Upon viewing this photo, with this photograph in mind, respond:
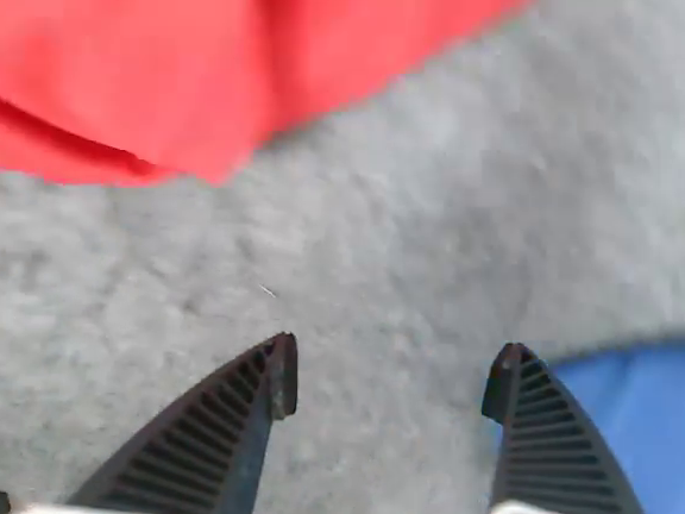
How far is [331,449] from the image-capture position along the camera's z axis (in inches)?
9.37

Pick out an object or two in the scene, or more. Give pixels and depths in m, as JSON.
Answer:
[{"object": "blue shirt", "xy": [626, 382], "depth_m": 0.237}]

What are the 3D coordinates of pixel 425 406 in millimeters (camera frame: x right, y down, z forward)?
(37, 68, 242)

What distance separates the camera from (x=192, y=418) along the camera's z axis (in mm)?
98

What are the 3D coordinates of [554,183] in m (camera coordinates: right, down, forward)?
(0.090, -0.031, 0.230)

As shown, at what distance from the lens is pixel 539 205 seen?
0.23 m

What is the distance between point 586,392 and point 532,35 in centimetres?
15.2

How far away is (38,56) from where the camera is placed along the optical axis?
0.18 meters

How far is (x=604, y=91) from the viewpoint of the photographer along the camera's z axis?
22.5cm

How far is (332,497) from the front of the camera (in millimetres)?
244

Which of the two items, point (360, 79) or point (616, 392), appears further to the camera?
point (616, 392)

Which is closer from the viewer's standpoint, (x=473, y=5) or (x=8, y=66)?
(x=8, y=66)

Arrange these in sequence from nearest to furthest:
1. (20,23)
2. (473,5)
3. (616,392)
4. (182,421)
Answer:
(182,421) < (20,23) < (473,5) < (616,392)

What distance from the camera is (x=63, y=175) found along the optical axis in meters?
0.19

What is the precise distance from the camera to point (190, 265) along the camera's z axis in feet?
0.69

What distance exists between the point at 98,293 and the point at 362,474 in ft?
0.46

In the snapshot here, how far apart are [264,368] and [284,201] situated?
4.06 inches

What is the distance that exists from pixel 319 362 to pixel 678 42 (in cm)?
20.2
